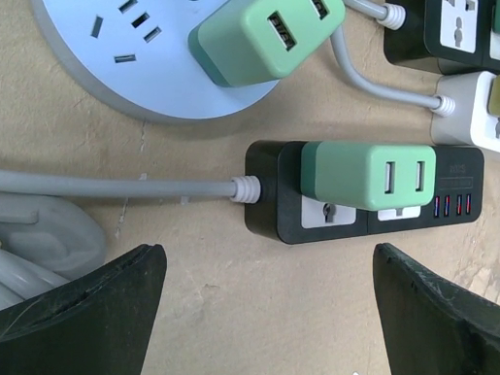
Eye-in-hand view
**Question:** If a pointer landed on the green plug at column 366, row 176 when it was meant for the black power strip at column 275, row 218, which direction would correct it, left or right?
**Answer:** Left.

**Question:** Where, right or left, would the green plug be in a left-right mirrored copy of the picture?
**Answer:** Left.

